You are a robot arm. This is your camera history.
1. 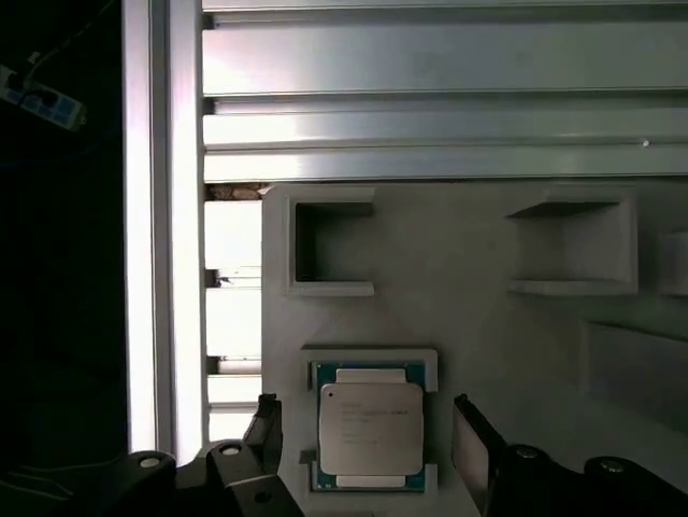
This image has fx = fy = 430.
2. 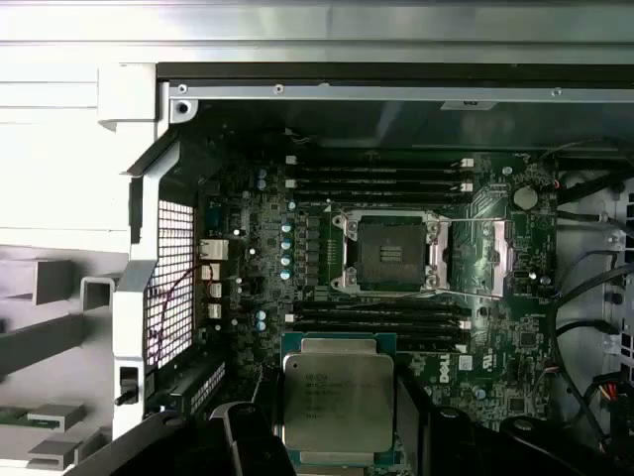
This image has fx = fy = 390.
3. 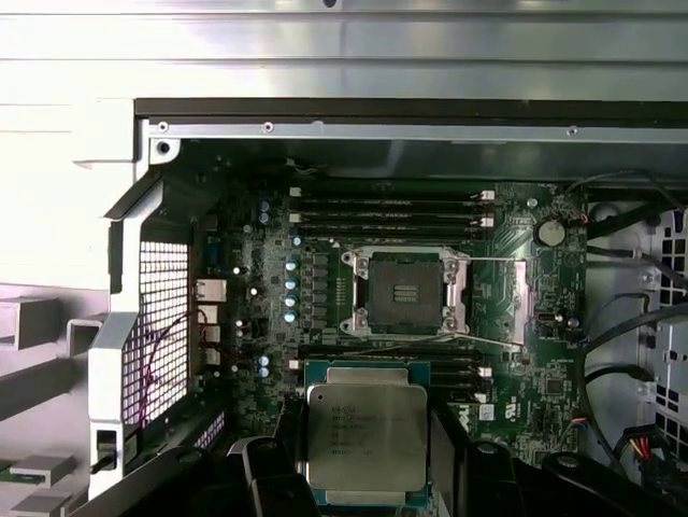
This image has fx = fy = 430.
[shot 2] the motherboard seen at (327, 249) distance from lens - 0.346 metres
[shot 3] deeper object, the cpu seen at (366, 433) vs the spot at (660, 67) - the spot at (660, 67)
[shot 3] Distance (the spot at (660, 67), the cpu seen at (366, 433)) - 0.388 metres
